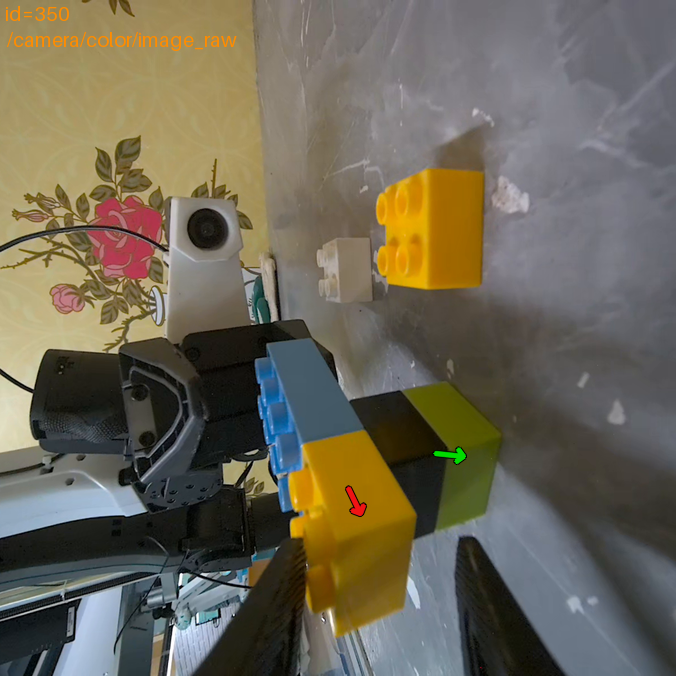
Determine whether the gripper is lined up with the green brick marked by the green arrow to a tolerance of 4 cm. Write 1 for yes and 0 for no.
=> 1
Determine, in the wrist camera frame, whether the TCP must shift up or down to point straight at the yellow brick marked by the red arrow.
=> up
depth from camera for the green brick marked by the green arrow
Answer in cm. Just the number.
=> 11.1
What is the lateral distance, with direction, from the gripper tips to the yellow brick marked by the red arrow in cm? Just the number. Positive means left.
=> +0.4
